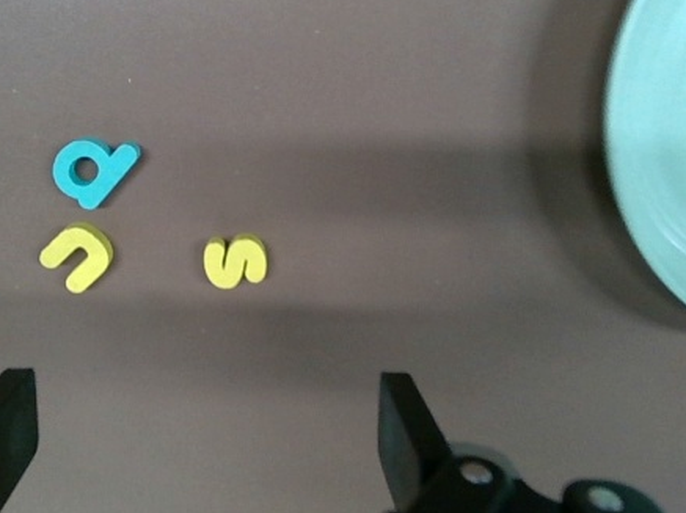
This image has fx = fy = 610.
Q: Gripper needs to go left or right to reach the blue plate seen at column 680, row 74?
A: Easy: right.
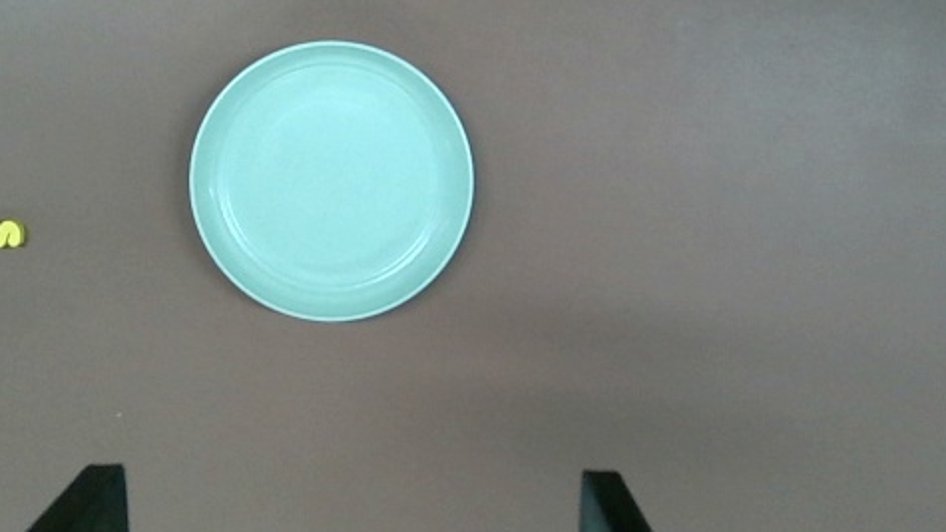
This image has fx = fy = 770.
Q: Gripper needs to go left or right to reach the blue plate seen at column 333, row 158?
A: Easy: left.
